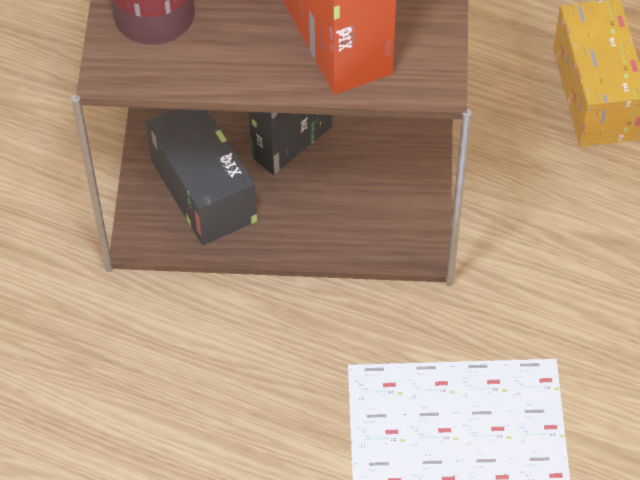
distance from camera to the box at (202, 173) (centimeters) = 189
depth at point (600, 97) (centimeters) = 195
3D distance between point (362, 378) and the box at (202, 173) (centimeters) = 26
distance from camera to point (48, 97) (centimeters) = 205
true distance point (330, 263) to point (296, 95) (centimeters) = 29
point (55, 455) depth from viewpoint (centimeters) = 182
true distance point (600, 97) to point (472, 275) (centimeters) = 23
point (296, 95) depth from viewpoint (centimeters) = 168
